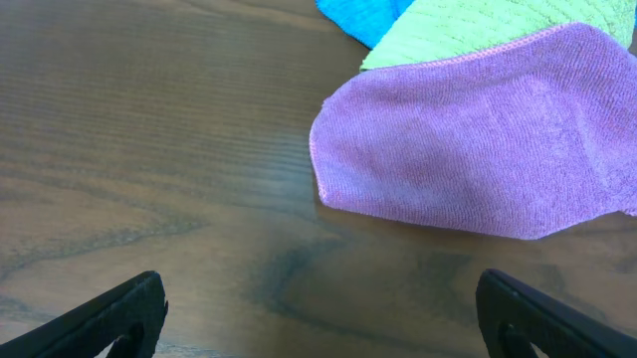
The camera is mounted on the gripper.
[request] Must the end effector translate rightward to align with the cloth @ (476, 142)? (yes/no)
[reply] Yes.
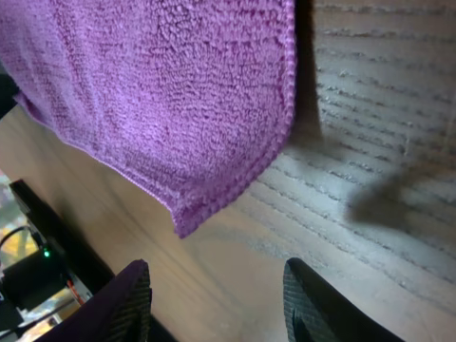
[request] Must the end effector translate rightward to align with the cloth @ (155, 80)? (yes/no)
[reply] No.
